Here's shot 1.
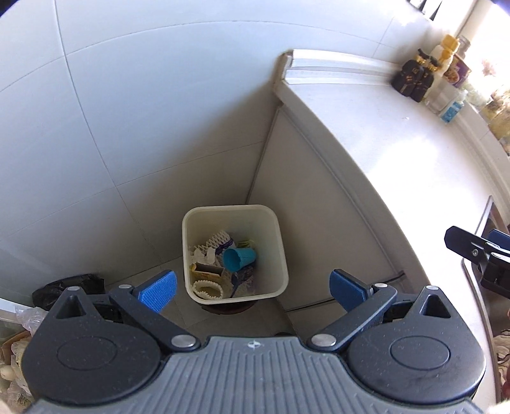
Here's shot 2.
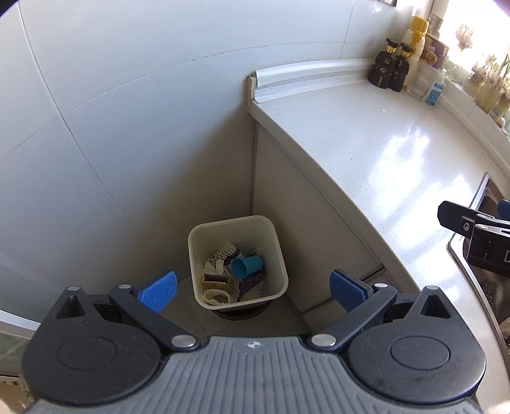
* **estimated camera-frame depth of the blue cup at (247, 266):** 0.584 meters
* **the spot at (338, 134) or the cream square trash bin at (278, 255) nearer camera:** The spot at (338, 134)
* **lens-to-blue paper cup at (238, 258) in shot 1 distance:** 0.570 meters
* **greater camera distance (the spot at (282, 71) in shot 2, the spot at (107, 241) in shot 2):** The spot at (107, 241) in shot 2
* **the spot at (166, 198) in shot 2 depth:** 0.478 meters
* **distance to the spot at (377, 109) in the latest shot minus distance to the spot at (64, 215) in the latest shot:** 0.108 meters
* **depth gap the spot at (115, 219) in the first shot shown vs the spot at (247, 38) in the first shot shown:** 0.180 meters
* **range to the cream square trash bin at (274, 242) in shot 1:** 0.503 meters
